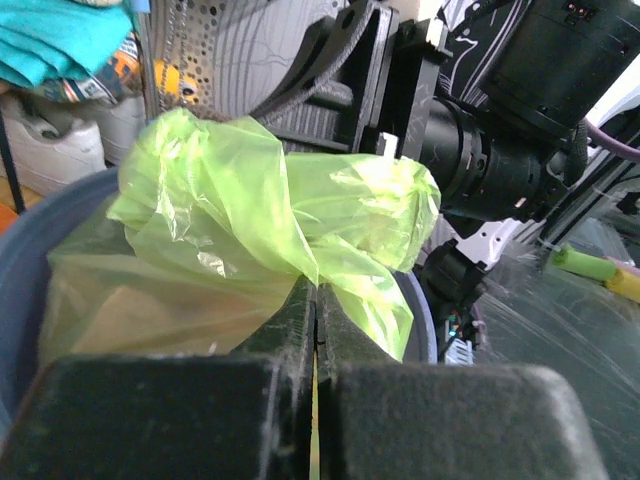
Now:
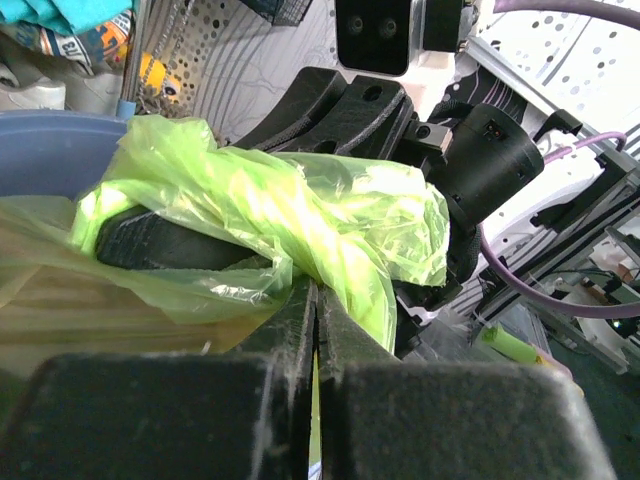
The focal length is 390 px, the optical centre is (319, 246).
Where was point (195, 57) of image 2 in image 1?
[202, 50]
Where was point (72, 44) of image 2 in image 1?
[92, 85]
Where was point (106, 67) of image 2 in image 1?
[126, 91]
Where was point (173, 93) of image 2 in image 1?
[191, 93]
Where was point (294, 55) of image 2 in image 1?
[297, 20]
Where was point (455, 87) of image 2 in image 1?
[475, 7]
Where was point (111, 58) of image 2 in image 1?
[128, 82]
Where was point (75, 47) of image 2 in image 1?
[95, 87]
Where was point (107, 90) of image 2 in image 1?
[133, 114]
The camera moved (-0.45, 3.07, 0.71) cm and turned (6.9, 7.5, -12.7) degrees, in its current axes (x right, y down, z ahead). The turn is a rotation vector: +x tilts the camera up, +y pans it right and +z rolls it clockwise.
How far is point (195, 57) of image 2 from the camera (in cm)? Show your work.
Match in image 1: (202, 50)
Lens distortion: small
With the camera's turn undone = (202, 50) rotated by (-6.9, -7.5, 12.7) degrees = (194, 73)
Shift in y = 73 - 57 = 16 px
Pixels from centre = 73 - 246 = -173 px
Depth = (focal length * move down - pixels from centre * move ahead) / shift = (390 * 3.07 - (-173) * 0.71) / 16 = (1197.3 - (-122.83)) / 16 = 1320.13 / 16 = 82.5 cm
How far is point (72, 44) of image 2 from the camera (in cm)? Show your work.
Match in image 1: (92, 85)
Lens distortion: small
With the camera's turn undone = (92, 85) rotated by (-6.9, -7.5, 12.7) degrees = (71, 75)
Shift in y = 75 - 44 = 31 px
Pixels from centre = 75 - 246 = -171 px
Depth = (focal length * move down - pixels from centre * move ahead) / shift = (390 * 3.07 - (-171) * 0.71) / 31 = (1197.3 - (-121.41)) / 31 = 1318.71 / 31 = 42.5 cm
